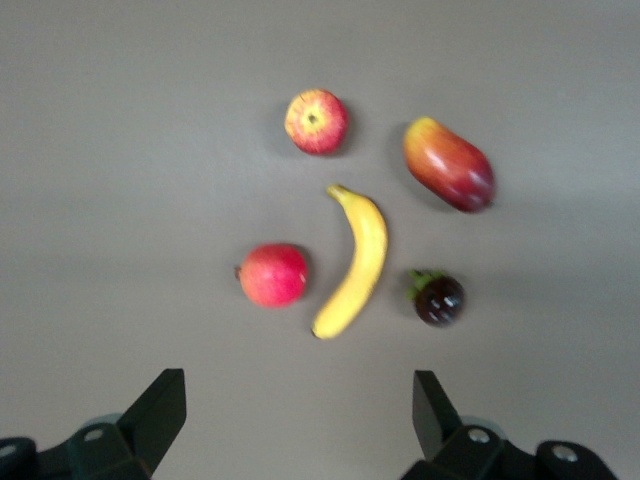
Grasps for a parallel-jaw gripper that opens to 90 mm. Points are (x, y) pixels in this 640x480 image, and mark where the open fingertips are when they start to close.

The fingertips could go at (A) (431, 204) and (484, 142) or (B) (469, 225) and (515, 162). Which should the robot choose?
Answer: A

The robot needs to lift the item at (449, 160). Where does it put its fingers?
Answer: [[424, 198], [472, 134]]

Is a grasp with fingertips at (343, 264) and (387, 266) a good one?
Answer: Yes

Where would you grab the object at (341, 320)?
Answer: [[341, 264], [389, 270]]

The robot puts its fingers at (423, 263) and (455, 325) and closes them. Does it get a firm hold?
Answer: Yes

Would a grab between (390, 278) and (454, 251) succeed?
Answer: No

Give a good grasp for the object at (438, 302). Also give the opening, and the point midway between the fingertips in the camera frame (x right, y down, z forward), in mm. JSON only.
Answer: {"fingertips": [[406, 309], [468, 281]], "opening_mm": 81, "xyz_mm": [136, 62, 462]}

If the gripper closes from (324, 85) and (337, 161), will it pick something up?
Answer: Yes

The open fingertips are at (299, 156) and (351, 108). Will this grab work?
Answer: Yes

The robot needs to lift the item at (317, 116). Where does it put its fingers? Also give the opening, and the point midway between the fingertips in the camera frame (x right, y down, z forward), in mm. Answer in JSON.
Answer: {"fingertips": [[293, 153], [347, 95]], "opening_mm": 89, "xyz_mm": [-4, -135, 439]}

